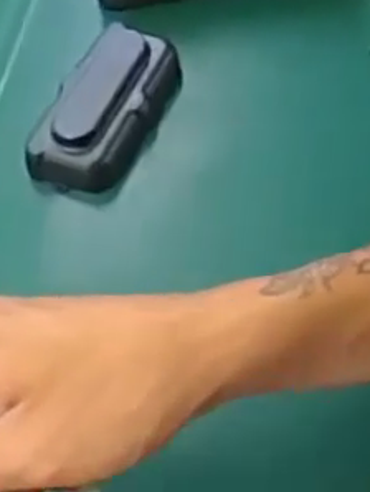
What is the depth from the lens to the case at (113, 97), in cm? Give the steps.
Edge pixels: (153, 35), (56, 191)
Actual size across the line of sight ≈ 10.1 cm
Size in pixels = sqrt((153 - 56)^2 + (191 - 35)^2) = 184 px
Focal length ≈ 920 px
Depth = focal length * actual size / size in pixels = 920 * 10.1 / 184 = 50.5 cm
